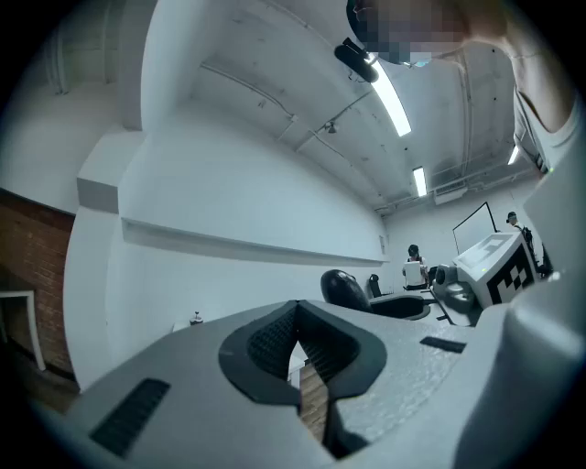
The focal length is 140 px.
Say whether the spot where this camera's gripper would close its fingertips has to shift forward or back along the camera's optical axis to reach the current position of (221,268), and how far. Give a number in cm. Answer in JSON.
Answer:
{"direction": "forward", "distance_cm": 110.0}

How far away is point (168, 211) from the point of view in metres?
0.90

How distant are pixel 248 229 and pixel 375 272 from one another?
11.712 ft

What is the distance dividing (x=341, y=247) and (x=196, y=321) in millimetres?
2207

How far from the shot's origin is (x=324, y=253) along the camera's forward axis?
199.3cm

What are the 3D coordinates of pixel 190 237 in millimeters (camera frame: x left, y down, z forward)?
(947, 47, 1104)

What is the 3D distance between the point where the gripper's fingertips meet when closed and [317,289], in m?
2.00

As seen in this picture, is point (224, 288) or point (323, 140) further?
point (323, 140)

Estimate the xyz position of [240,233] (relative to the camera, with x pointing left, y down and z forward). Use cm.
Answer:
(51.2, 0.5, 127.7)

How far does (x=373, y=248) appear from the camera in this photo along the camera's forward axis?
10.814 ft

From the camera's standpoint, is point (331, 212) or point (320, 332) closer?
point (320, 332)

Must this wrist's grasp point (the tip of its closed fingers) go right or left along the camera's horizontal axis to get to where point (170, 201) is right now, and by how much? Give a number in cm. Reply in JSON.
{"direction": "left", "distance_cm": 104.1}

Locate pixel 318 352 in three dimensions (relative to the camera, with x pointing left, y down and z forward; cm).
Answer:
(-1.6, 7.6, 7.1)

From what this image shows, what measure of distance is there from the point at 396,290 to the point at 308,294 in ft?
12.75

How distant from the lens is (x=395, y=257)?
13.261 ft

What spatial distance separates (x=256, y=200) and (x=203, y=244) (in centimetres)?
72.0

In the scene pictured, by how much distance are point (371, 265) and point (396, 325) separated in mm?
3889

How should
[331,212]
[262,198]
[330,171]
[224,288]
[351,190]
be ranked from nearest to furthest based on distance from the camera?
[224,288], [262,198], [331,212], [330,171], [351,190]

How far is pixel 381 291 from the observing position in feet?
11.22

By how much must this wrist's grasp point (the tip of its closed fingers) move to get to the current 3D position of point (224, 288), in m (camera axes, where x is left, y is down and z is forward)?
(0.662, 0.474, 1.072)

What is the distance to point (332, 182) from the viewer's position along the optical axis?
2778mm

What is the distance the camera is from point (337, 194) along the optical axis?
2.75m

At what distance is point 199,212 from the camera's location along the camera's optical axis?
106.8cm

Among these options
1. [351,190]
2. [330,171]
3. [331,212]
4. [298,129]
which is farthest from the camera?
[351,190]

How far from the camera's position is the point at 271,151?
1846 mm

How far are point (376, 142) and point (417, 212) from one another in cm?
311.4

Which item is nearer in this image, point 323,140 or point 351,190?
point 323,140
